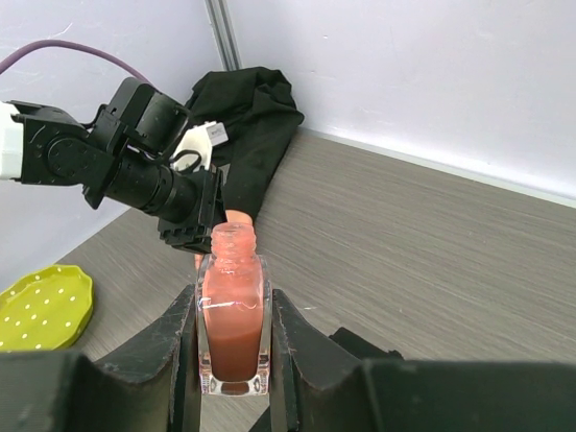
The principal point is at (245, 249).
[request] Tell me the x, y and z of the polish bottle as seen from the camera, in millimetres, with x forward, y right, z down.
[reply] 106, -3, 12
